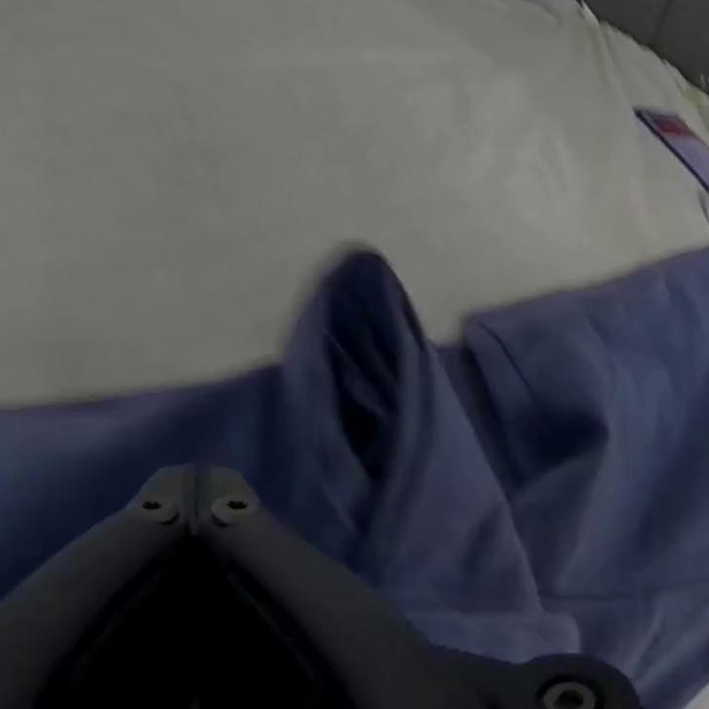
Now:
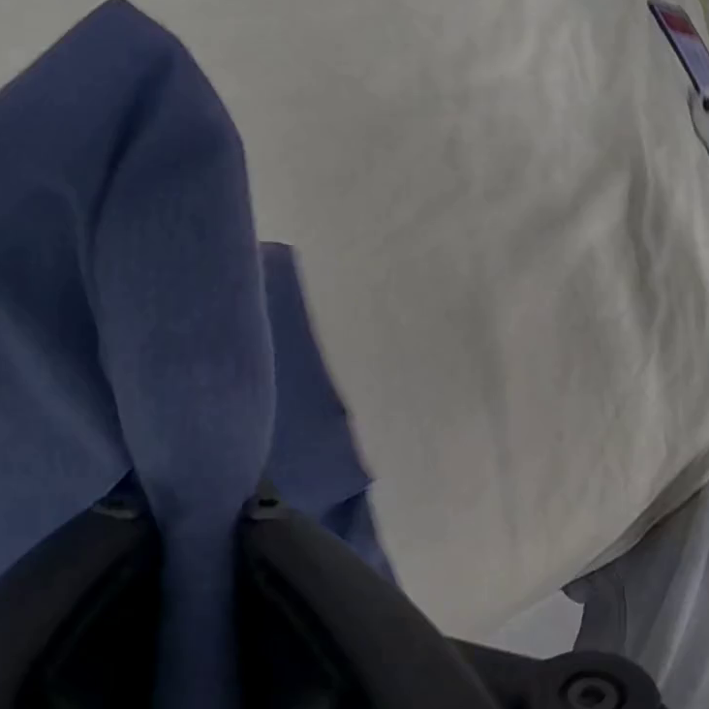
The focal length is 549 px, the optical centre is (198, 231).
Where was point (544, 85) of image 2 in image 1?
[509, 195]
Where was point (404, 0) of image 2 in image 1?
[316, 114]
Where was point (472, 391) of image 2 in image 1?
hidden
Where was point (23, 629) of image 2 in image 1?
on the gripper
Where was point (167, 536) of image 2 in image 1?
on the gripper
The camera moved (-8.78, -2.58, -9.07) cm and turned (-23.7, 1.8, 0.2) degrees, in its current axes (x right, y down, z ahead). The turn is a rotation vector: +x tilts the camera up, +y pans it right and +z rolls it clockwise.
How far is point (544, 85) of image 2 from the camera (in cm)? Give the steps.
Match in image 1: (509, 195)
Lens distortion: too large to triangulate
Depth ≈ 34.8 cm
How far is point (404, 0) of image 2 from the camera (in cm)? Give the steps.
Match in image 1: (316, 114)
Lens distortion: too large to triangulate
Depth ≈ 35.7 cm
